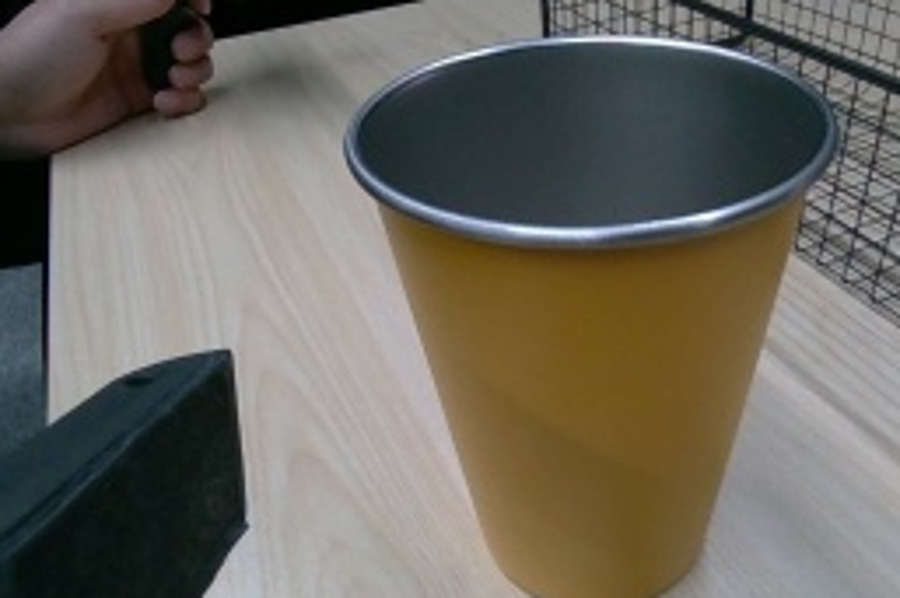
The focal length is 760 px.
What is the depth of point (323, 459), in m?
0.225
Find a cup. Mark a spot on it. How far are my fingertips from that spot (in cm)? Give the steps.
Where the fingertips would meet: pixel (594, 362), depth ≈ 11.2 cm
Cup: pixel (593, 319), depth ≈ 11.7 cm
Ahead = object depth − fingertip depth = 11.7 − 11.2 = 0.5 cm
Right of the fingertips ≈ 0.0 cm
Down from the fingertips ≈ -0.6 cm
Straight-line distance = √(ahead² + right² + down²) = √(0.5² + 0.0² + (-0.6)²) = 0.8 cm
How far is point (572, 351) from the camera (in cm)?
12.3
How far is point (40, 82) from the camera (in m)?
0.382
